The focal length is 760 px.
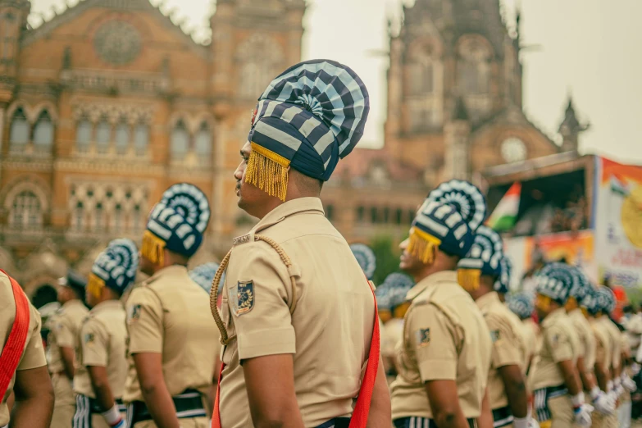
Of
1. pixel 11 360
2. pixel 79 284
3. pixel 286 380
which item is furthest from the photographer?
pixel 79 284

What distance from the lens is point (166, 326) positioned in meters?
4.55

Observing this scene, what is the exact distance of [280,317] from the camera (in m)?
2.39

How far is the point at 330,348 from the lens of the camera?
253 cm

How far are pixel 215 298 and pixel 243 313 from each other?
1.26ft

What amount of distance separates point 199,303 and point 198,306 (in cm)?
3

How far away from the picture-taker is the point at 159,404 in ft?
13.7

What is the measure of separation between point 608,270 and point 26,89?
92.0 feet

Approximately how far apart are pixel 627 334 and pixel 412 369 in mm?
12744

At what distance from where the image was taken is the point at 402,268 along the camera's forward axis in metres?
4.88

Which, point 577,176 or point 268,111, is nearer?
point 268,111

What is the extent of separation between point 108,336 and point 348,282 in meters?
4.09

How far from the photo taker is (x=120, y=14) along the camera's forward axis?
38875mm

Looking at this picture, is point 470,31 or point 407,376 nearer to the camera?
point 407,376

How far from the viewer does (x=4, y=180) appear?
36781 millimetres

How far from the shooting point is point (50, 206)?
3706cm

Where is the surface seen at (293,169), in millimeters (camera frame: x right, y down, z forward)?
(-99, -158, 2688)

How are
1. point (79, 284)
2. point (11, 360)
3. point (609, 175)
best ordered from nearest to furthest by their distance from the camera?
1. point (11, 360)
2. point (79, 284)
3. point (609, 175)

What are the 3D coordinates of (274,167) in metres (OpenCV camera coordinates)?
(-0.16, -0.16, 2.65)

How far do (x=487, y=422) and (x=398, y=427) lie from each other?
1.81 feet

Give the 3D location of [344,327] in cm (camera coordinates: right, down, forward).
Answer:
(8, 39, 258)

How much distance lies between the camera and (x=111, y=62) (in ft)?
126
